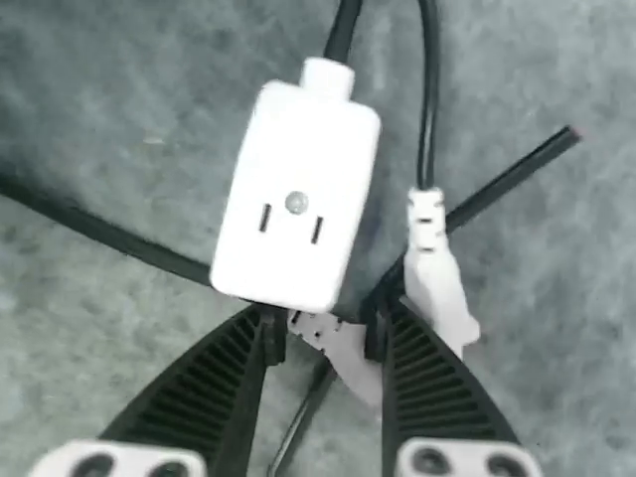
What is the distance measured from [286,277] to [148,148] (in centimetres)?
4.7

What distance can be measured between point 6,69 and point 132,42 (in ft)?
0.10

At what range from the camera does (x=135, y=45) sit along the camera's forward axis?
105 mm

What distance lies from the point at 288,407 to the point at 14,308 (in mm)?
77

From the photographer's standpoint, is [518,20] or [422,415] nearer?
[422,415]

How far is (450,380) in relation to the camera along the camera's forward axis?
9.1cm

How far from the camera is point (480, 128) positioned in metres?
0.12

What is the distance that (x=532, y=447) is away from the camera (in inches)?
5.60

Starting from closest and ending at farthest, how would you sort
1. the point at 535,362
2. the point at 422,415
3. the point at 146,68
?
the point at 422,415, the point at 146,68, the point at 535,362

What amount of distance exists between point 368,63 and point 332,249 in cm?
4.8

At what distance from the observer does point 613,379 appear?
14.0 centimetres

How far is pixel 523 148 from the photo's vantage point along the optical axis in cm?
12.1

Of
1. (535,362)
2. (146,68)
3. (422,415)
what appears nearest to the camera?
(422,415)

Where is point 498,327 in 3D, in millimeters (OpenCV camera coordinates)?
(50, 26, 131)

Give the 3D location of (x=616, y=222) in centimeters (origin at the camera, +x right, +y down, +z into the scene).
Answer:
(8.3, -0.5, 12.9)

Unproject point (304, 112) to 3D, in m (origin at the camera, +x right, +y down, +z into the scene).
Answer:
(-0.005, -0.027, 0.097)

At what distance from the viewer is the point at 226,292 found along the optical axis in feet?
0.33

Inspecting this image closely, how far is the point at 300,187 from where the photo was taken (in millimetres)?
98

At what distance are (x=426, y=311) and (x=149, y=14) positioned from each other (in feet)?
0.31

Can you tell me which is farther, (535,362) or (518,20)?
(535,362)

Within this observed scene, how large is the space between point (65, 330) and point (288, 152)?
3.01 inches

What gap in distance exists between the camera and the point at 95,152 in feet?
0.36
